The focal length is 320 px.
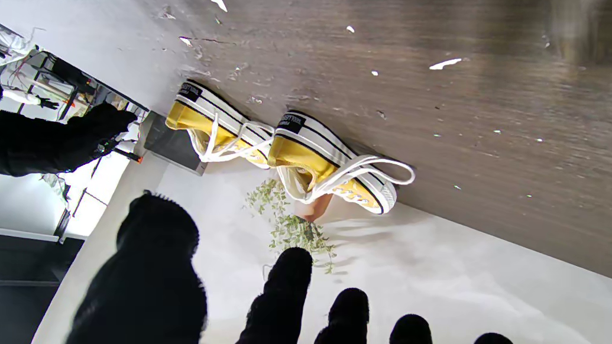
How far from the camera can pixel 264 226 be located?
28.97 inches

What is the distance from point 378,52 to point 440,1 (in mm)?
61

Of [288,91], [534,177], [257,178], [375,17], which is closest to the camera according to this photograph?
[375,17]

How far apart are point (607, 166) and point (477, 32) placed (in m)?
0.13

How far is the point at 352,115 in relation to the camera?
0.32 m

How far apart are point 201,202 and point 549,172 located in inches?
30.76

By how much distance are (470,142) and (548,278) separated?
35.5cm

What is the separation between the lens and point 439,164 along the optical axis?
1.074 ft

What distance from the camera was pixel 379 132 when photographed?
329mm

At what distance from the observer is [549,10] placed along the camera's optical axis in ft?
0.37

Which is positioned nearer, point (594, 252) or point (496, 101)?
point (496, 101)

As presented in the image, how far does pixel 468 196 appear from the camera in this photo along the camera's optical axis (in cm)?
37.8

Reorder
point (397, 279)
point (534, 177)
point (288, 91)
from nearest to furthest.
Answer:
point (534, 177) < point (288, 91) < point (397, 279)

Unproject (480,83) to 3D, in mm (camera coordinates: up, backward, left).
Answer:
(48, -174, -95)

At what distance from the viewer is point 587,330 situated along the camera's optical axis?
406 mm

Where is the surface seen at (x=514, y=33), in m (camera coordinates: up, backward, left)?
(0.057, -0.132, -0.085)

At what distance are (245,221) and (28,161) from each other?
525mm

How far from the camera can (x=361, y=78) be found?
238 mm

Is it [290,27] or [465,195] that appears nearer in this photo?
[290,27]

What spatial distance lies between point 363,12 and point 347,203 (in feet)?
1.66

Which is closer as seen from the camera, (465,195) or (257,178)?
(465,195)

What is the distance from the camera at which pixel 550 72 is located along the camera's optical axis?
14.1 cm

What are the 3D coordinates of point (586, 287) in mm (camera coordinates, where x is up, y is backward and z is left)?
(-163, -422, -398)
